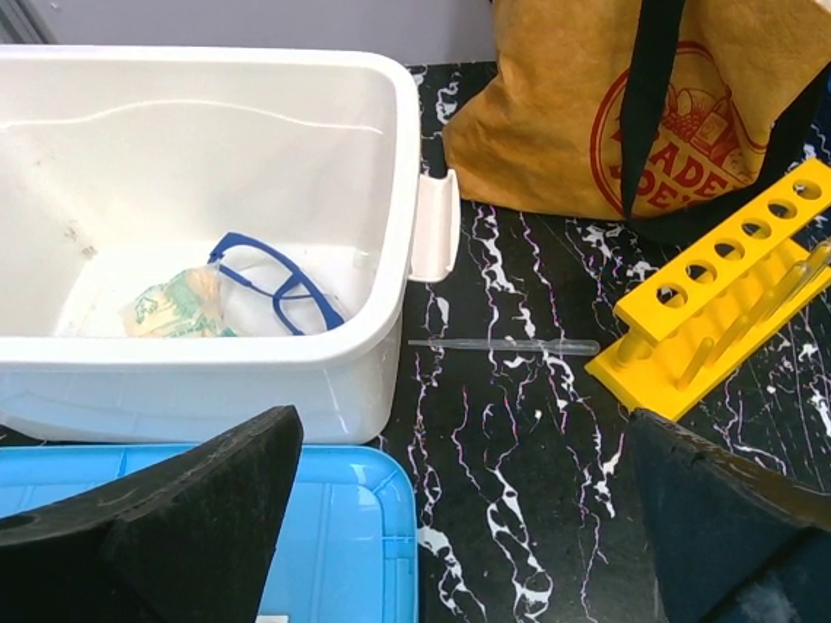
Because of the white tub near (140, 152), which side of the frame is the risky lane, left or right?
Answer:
Left.
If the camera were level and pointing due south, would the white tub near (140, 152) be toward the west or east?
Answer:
East.
